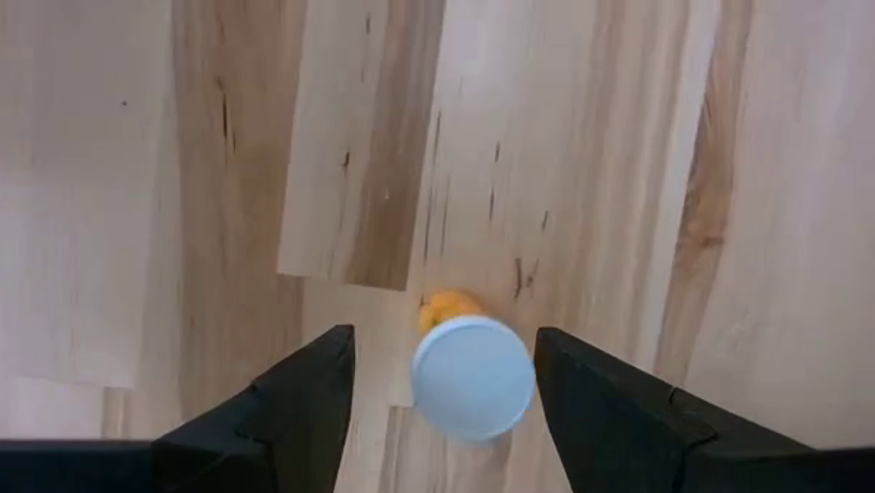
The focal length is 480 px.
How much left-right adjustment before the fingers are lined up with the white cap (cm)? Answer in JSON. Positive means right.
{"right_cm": 0.3}
